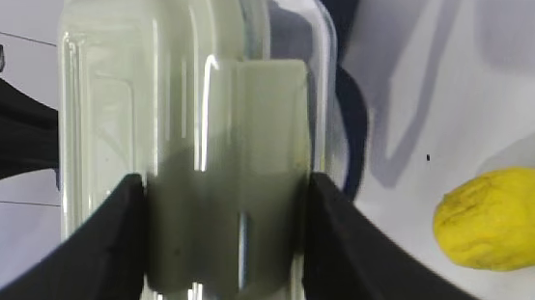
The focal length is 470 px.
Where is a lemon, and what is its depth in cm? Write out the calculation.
Location: (484, 220)
Edges: (484, 175), (484, 268)
Size in pixels = 268 - 175 = 93 px
Physical size ~ 4.6 cm
Distance = focal length * physical size / size in pixels = 470 * 4.6 / 93 = 23.2 cm
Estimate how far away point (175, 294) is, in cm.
10.5
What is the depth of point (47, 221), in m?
1.272
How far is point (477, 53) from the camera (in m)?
0.290
